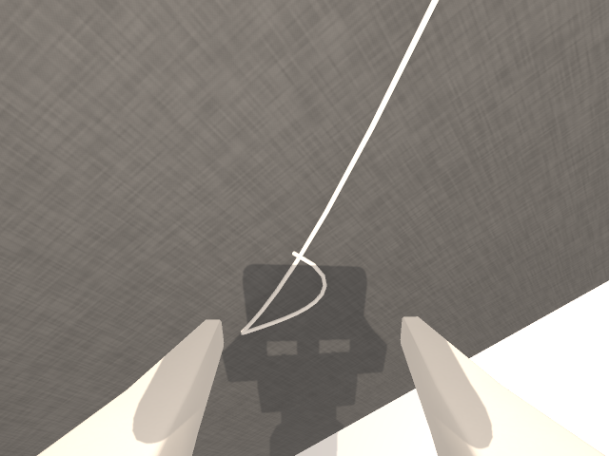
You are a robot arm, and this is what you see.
Input: how should the end effector move to reach the spot at x=261, y=54, relative to itself
Measure in millimeters. A rough figure will do. Answer in JSON. Count left and down and forward as positive.
Output: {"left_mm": 23, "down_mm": -89, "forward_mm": 88}
Input: Measure the gap from the fingertips to the spot at x=315, y=158. Measure in millimeters. A rough figure will do. Answer in JSON.
Output: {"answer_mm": 118}
Input: how far in front of the tool tip is the spot at x=525, y=294, along the approach
Measure in millimeters. A rough figure will do. Answer in JSON.
Output: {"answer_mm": 207}
Input: State the lateral offset of the spot at x=525, y=294 with respect to the gripper tips. Measure in millimeters. A rough figure will do. Answer in JSON. Positive means left.
Output: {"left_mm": -206}
